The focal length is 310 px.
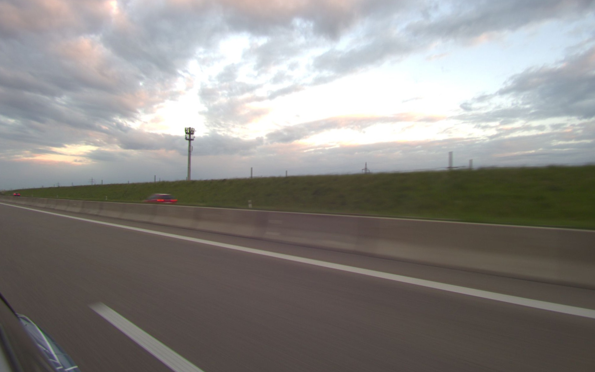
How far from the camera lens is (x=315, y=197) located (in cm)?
3594

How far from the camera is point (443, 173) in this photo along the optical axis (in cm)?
3027

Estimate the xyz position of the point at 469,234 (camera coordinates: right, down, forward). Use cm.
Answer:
(308, 85, 564)

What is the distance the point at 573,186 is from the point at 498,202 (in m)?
4.82

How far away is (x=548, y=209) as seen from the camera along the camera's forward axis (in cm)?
2174

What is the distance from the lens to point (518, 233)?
5.17 meters

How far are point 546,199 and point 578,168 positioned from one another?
15.3 ft

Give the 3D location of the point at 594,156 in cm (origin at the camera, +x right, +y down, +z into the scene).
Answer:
(2275, -218, 2417)

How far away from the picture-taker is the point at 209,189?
5341cm

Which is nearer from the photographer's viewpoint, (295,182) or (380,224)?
(380,224)

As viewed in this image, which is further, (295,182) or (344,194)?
(295,182)

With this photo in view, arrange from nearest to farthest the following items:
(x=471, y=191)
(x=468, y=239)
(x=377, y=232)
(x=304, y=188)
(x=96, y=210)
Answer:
1. (x=468, y=239)
2. (x=377, y=232)
3. (x=96, y=210)
4. (x=471, y=191)
5. (x=304, y=188)

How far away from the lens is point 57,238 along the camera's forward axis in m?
9.67

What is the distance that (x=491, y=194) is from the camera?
25054 millimetres

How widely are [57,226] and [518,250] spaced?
15728 millimetres

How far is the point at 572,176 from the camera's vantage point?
23.6 meters

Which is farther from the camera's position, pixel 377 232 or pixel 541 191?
pixel 541 191

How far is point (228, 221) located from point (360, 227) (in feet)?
15.7

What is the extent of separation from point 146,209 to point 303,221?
365 inches

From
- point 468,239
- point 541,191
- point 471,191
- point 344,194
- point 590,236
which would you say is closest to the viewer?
point 590,236

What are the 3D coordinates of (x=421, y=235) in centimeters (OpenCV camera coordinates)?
(244, 95, 617)

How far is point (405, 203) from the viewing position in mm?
28617

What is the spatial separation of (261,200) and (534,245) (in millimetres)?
36611
